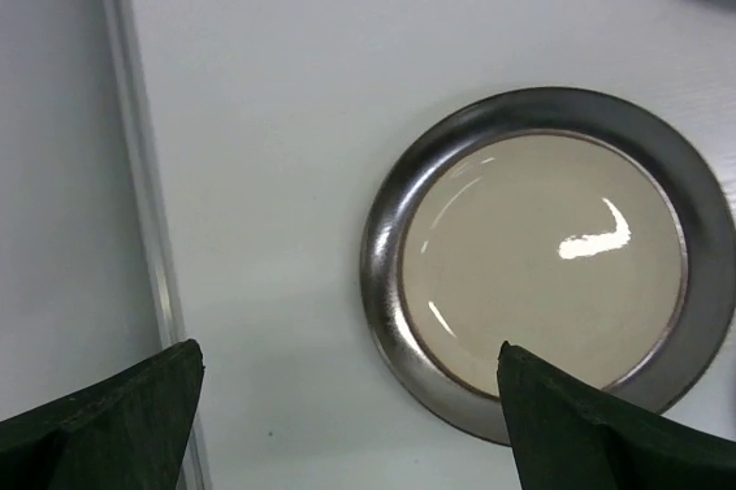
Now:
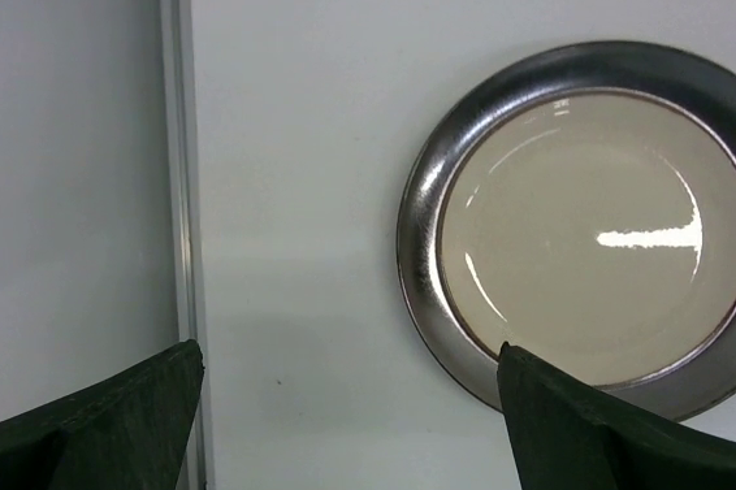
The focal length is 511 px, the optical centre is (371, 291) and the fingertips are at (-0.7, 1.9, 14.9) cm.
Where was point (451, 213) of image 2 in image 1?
[409, 259]
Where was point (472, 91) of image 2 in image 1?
[412, 146]
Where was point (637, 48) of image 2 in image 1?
[554, 94]
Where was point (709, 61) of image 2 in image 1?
[615, 99]
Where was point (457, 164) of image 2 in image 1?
[408, 212]
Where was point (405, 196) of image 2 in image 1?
[364, 247]
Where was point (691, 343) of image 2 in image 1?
[644, 349]
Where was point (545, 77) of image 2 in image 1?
[479, 125]
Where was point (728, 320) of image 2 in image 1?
[673, 323]
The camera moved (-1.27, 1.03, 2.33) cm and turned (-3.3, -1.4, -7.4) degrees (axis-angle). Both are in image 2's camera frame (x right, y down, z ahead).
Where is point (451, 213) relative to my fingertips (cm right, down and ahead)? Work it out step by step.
Match in image 1: (409, 259)
Lens distortion: small
Corrected for the turn = (409, 259) rotated by (3.3, 1.4, 7.4) degrees = (428, 235)
Disparity in x = 428 - 451 = -23 px
Pixels from centre = 428 - 371 = 57 px
Depth = (focal length × move right - pixels from centre × move ahead) / disparity = (511 × (-1.27) - 57 × 2.33) / (-23) = (-648.97 - 132.81) / (-23) = -781.78 / (-23) = 34.0 cm
Right of the camera = (x - centre x) × depth / focal length = (451 - 371) × 34.0 / 511 = 5.3 cm
Down from the camera = (y - centre y) × depth / focal length = (213 - 291) × 34.0 / 511 = -5.2 cm
From the fingertips = (right, down, depth) - fingertips = (5.3, -5.2, 34.0) - (-0.7, 1.9, 14.9) = (6.0, -7.1, 19.1) cm
Between the fingers? no
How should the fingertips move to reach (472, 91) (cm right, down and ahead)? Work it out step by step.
Match in image 1: (412, 146)
Lens distortion: small
Corrected for the turn = (412, 146) rotated by (3.3, 1.4, 7.4) degrees = (446, 121)
Disparity in y = 121 - 91 = 30 px
Pixels from centre = 121 - 291 = -170 px
Depth = (focal length × move down - pixels from centre × move ahead) / disparity = (511 × 1.03 - (-170) × 2.33) / 30 = (526.33 - (-396.1)) / 30 = 922.43 / 30 = 30.7 cm
Right of the camera = (x - centre x) × depth / focal length = (472 - 371) × 30.7 / 511 = 6.1 cm
Down from the camera = (y - centre y) × depth / focal length = (91 - 291) × 30.7 / 511 = -12.0 cm
From the fingertips = (right, down, depth) - fingertips = (6.1, -12.0, 30.7) - (-0.7, 1.9, 14.9) = (6.8, -13.9, 15.8) cm
Between the fingers? no
